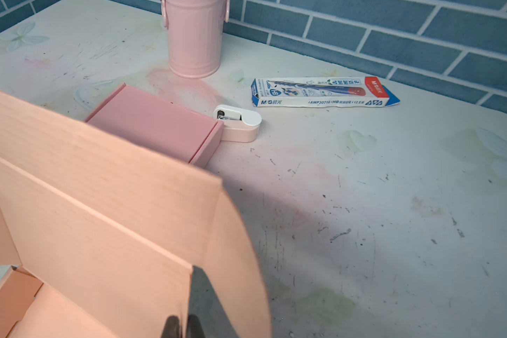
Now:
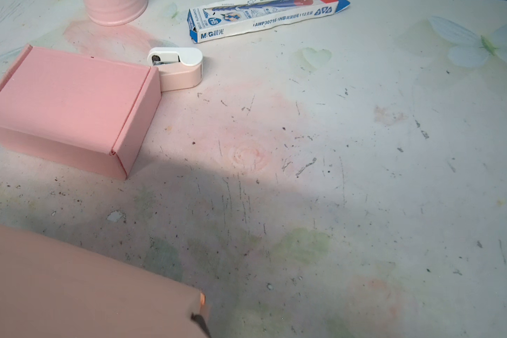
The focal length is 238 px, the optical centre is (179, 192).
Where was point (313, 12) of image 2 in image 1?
[365, 102]
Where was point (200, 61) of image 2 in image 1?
[258, 123]
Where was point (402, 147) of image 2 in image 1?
[436, 239]
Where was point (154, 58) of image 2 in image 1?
[219, 112]
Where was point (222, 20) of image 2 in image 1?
[282, 93]
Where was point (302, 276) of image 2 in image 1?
[323, 334]
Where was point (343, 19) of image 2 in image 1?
[392, 113]
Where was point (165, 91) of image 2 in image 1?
[223, 141]
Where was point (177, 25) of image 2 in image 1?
[242, 88]
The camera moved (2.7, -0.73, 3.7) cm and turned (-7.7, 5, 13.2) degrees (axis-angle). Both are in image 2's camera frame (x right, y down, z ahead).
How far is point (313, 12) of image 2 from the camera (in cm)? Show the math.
Match in image 1: (365, 102)
Lens distortion: small, but non-square pixels can throw off triangulation
Estimated depth ~ 30.7 cm
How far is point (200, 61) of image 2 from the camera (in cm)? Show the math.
Match in image 1: (258, 123)
Lens distortion: small, but non-square pixels can throw off triangulation
Estimated depth ~ 26.1 cm
